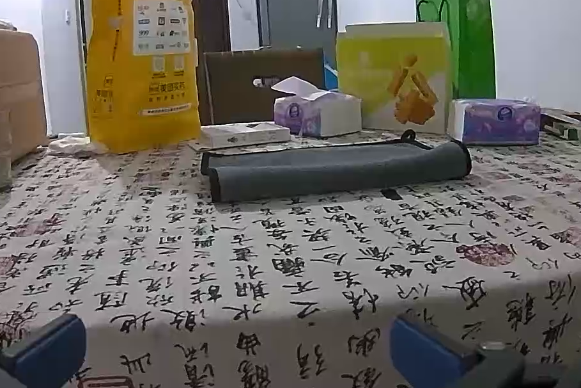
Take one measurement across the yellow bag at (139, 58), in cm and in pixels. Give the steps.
Real span: about 19.9 cm
Opposite edges: (86, 61), (197, 56)
Span in pixels = sqrt((197 - 86)^2 + (61 - 56)^2) = 111 px
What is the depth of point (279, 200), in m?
0.472
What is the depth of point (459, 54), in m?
0.800
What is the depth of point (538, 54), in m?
1.083
